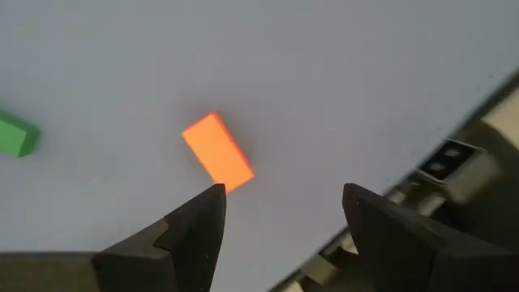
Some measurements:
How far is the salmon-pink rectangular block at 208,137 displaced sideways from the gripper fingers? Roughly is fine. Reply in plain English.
Close to 5 cm to the left.
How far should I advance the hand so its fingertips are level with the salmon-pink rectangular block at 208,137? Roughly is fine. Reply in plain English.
10 cm from the fingertips.
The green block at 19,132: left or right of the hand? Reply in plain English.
From what I can see, left.
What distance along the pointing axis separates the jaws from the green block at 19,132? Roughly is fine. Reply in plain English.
Estimated 9 cm.
